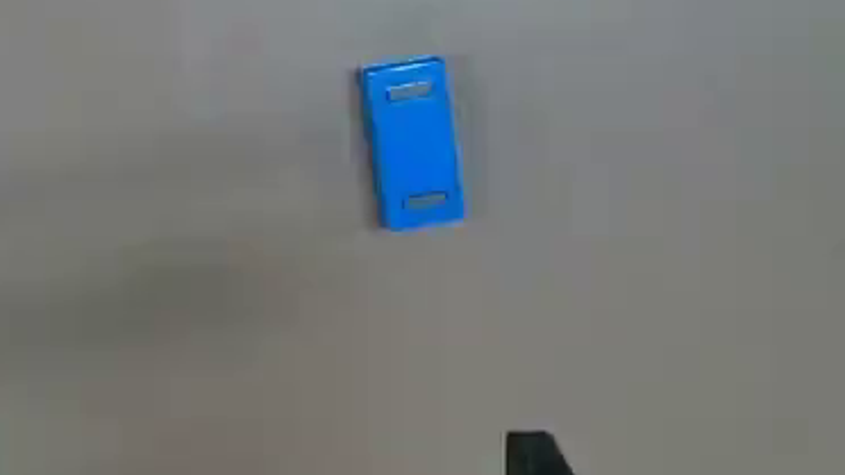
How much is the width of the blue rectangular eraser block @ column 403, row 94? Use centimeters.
5.4
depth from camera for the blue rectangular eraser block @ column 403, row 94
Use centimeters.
56.4
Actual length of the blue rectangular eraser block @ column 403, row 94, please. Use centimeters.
10.8
